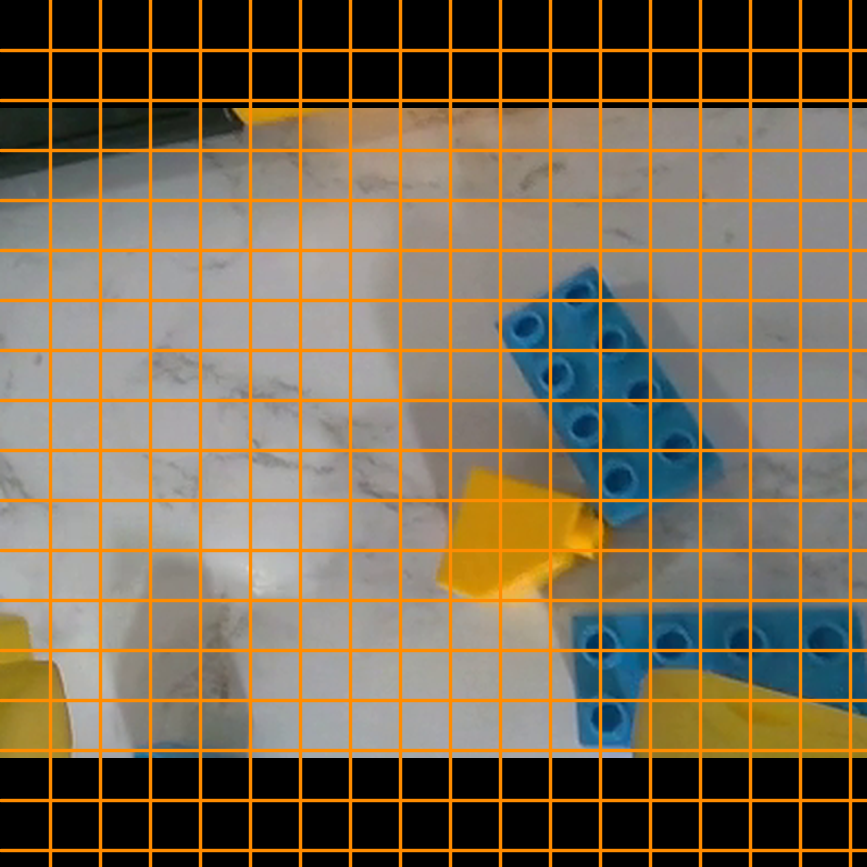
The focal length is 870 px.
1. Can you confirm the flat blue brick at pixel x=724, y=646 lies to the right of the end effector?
Yes
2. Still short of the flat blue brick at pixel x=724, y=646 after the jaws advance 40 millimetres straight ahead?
Yes
